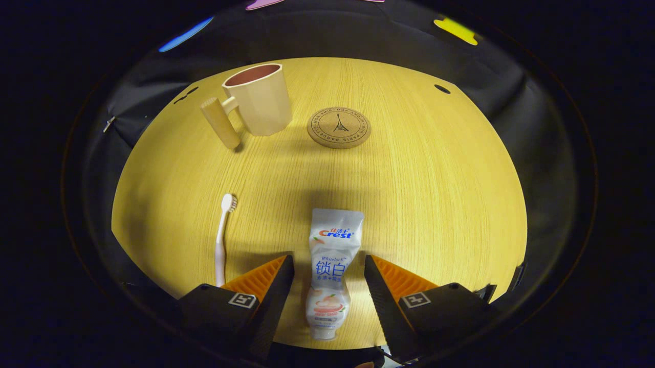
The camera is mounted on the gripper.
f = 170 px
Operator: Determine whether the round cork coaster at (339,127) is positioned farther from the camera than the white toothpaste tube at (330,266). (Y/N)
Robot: Y
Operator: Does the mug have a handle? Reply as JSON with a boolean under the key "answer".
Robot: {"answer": true}
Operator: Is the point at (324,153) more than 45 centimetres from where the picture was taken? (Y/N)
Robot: N
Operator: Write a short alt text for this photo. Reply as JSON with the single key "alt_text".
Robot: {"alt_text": "Wide-angle view of a wooden tabletop holding a mug, a round coaster, a toothbrush and a tube of toothpaste, with gripper jaws at the bottom."}
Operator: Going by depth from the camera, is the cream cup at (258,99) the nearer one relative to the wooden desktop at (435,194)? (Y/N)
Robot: Y
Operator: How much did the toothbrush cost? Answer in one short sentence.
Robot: The photo doesn't show what the toothbrush cost, so I can't tell.
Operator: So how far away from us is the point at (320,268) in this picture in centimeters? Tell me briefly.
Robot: Approximately 12.9 centimetres.
